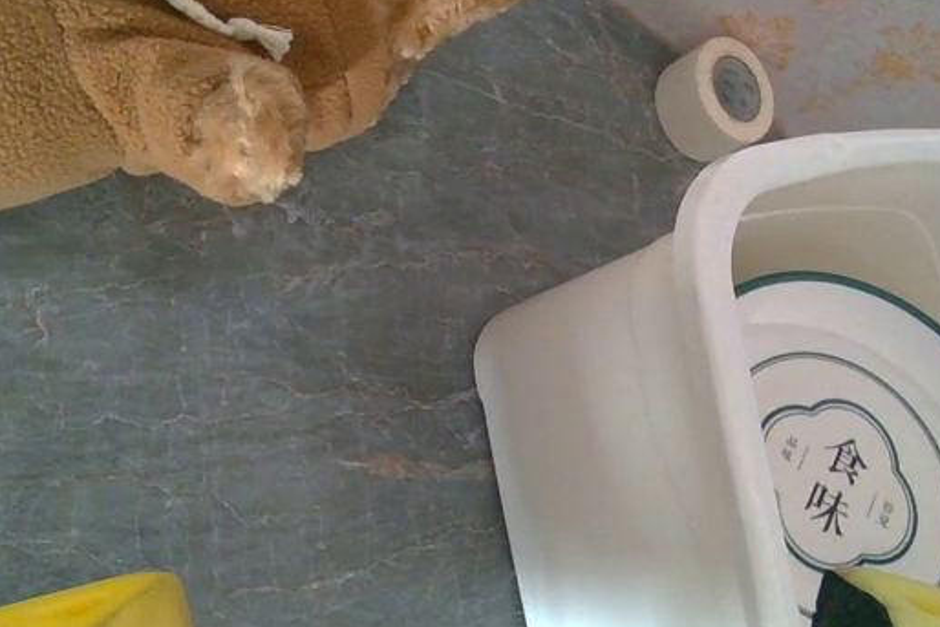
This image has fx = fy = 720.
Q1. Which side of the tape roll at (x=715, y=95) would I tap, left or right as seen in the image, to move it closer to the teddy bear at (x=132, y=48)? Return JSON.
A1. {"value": "right"}

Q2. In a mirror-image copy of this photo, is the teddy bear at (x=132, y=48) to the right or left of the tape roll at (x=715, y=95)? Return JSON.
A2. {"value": "right"}

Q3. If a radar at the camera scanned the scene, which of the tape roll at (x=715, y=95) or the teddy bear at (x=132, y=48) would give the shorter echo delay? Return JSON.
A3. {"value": "the teddy bear"}

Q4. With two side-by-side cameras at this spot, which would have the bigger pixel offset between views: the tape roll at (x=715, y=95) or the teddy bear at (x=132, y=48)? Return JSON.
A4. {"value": "the teddy bear"}

